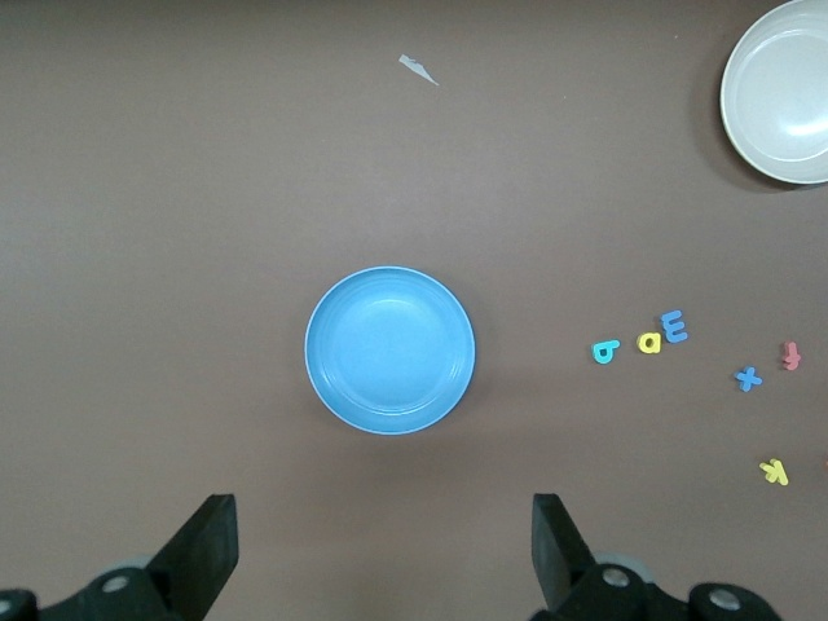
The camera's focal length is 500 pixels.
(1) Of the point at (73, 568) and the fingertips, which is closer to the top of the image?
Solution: The fingertips are closer to the top edge than the point at (73, 568).
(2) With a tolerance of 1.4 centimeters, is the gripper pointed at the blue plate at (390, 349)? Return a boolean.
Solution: False
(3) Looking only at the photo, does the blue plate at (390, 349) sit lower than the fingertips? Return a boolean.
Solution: False.
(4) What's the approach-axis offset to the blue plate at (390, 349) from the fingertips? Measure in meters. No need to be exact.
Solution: It's 0.43 meters.
